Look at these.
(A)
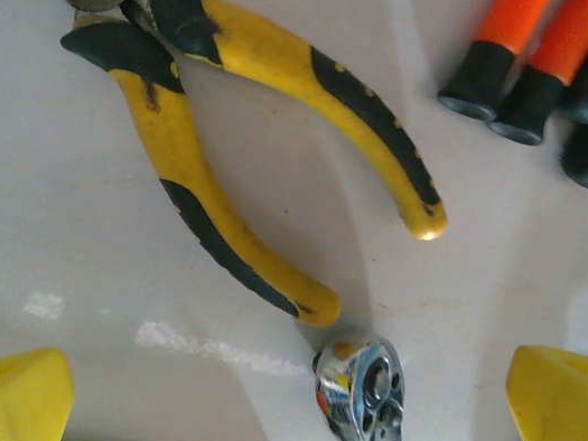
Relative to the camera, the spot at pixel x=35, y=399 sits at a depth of 8.1 centimeters.
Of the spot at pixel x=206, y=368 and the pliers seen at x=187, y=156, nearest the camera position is the pliers seen at x=187, y=156.
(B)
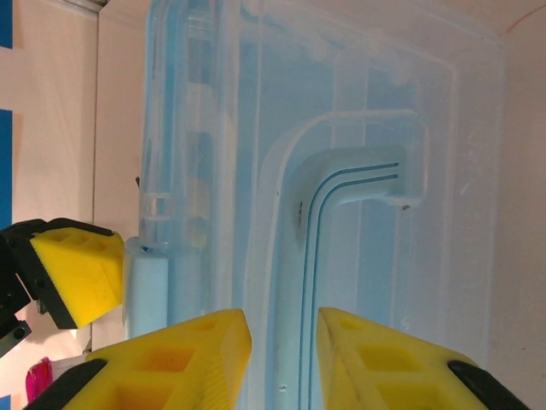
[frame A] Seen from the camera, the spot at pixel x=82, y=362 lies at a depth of 12.7 centimeters.
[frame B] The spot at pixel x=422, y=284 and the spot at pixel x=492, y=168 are 7.8 centimeters apart.
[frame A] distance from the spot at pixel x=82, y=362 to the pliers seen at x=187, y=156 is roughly 7.2 centimeters
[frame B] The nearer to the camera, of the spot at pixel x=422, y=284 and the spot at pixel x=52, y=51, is the spot at pixel x=422, y=284.
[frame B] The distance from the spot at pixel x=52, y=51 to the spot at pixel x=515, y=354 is 81.0 centimeters.
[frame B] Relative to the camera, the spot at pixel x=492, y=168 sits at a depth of 18.0 centimeters.
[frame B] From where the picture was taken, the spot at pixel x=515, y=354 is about 17.3 centimeters away.
